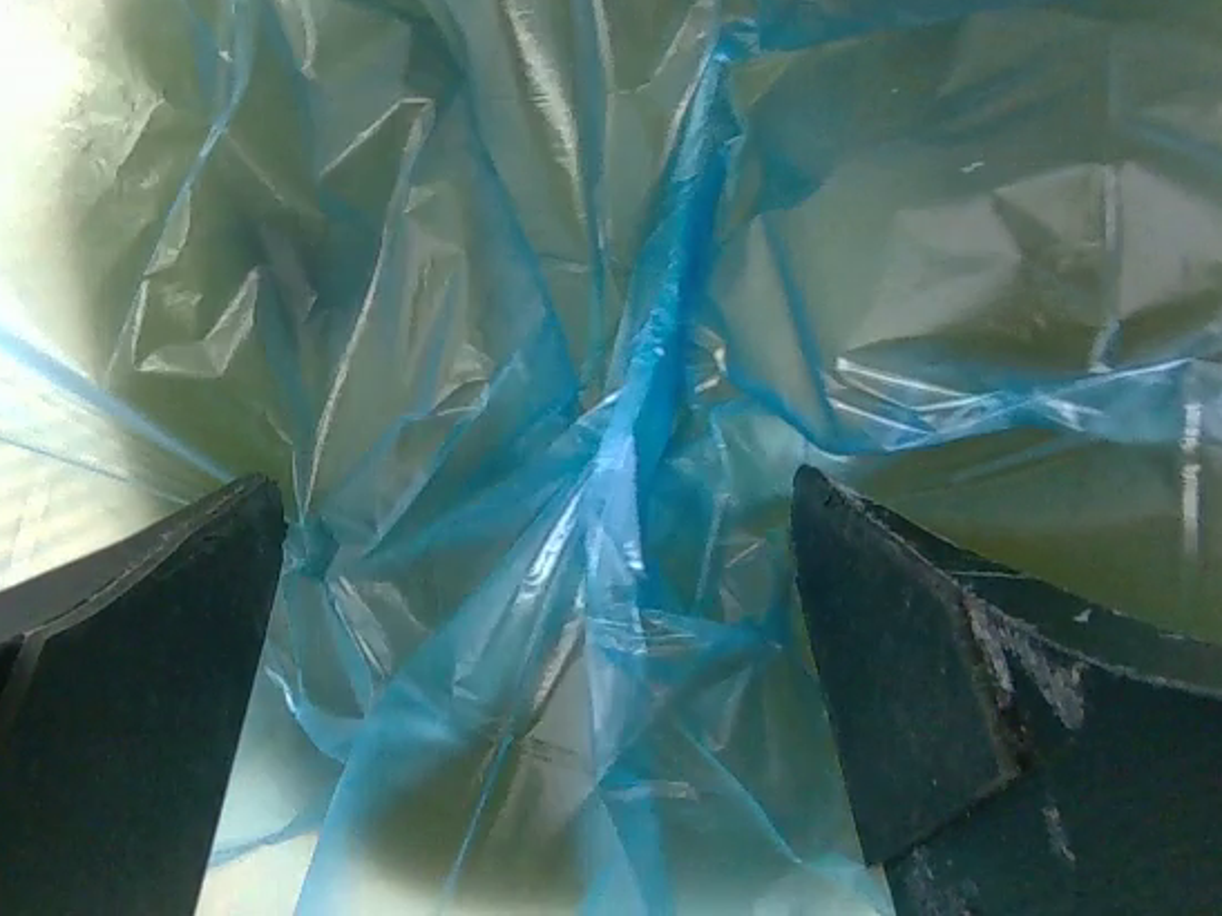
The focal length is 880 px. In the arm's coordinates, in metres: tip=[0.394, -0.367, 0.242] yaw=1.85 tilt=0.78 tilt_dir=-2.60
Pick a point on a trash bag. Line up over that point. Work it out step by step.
Trash bag: at (523, 199)
Going straight down, the gripper lands at: (546, 480)
Gap right in the picture ≈ -0.008 m
Gap up in the picture ≈ 0.051 m
Picture right, in the arm's axes = (cos(yaw), sin(yaw)) = (cos(1.85), sin(1.85)) = (-0.276, 0.961)
Picture up, in the arm's axes = (-sin(yaw), cos(yaw)) = (-0.961, -0.276)
Move = gap right * picture right + gap up * picture up = -0.008 * (-0.276, 0.961) + 0.051 * (-0.961, -0.276) = (-0.047, -0.022) m
New position = tip + move = (0.394, -0.367) + (-0.047, -0.022) = (0.347, -0.389) m
Distance to move = sqrt((-0.047)^2 + (-0.022)^2) = 0.052 m
Lined up to begin with (within 0.02 m)? 0.052 >= 0.02, so no
